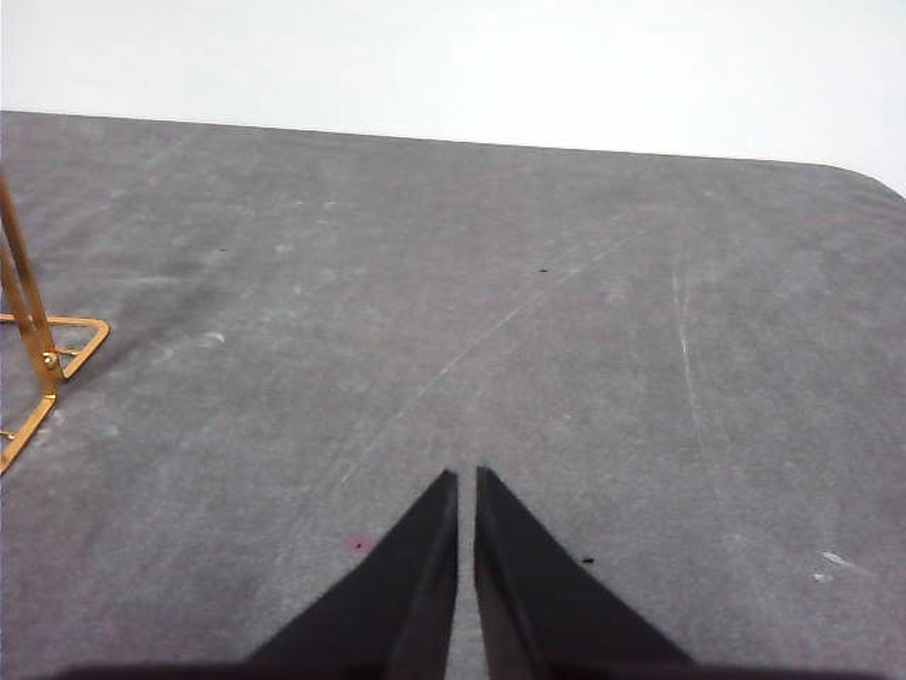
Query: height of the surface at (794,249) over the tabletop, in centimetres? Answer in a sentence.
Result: It's 0.0 centimeters up.
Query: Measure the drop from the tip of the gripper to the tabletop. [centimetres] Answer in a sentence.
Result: I'd estimate 11.7 centimeters.
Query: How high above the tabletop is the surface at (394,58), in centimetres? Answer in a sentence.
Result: Its height is 7.9 centimeters.
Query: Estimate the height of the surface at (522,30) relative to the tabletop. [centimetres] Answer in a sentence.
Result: Its height is 11.3 centimeters.
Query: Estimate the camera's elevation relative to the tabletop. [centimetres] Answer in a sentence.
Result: It's 21.0 centimeters up.
